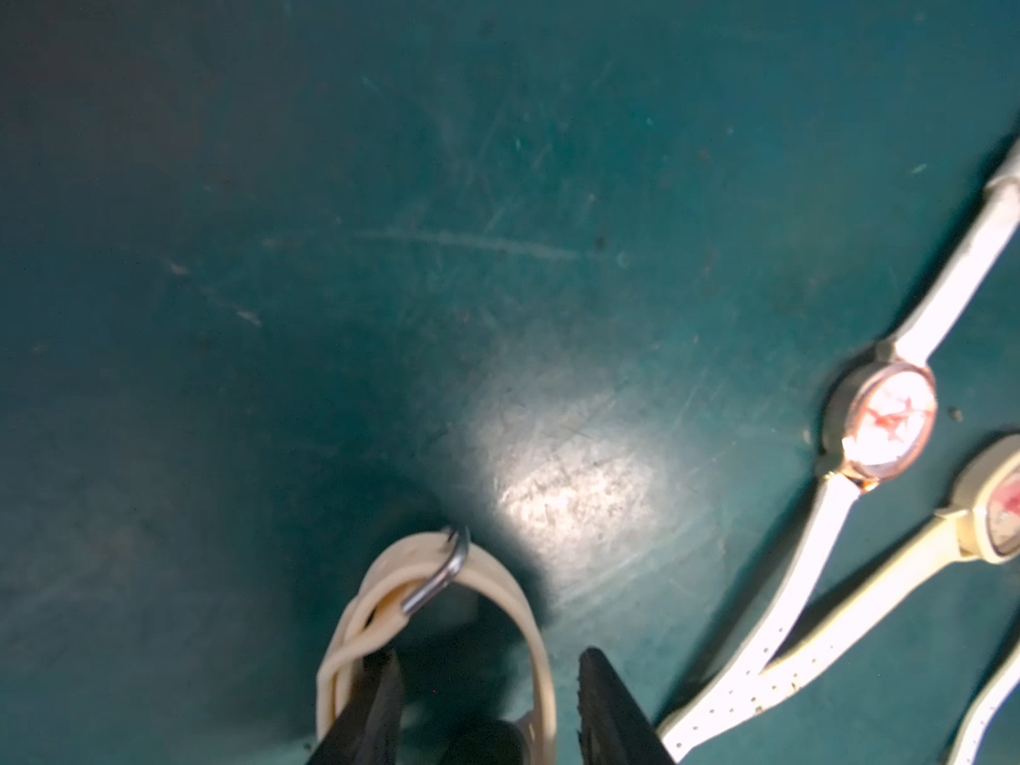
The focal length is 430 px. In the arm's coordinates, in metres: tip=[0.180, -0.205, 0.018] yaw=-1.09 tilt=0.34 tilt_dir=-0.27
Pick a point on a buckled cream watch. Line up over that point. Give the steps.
Buckled cream watch: pixel (516, 599)
Spot straight below the gripper: (480, 630)
Gap right in the image ≈ 0.007 m
Gap up in the image ≈ 0.013 m
Image right, in the arm's axes = (cos(yaw), sin(yaw)) = (cos(-1.09), sin(-1.09)) = (0.462, -0.887)
Image up, in the arm's axes = (-sin(yaw), cos(yaw)) = (0.887, 0.462)
Move = gap right · image right + gap up · image up = 0.007 · (0.462, -0.887) + 0.013 · (0.887, 0.462) = (0.015, 0.000) m
Goal = tip + move = (0.180, -0.205) + (0.015, 0.000) = (0.195, -0.205) m
Distance to move = √(0.015² + 0.000²) = 0.015 m
Already lined up (within 0.02 m)? 0.015 < 0.02, so yes
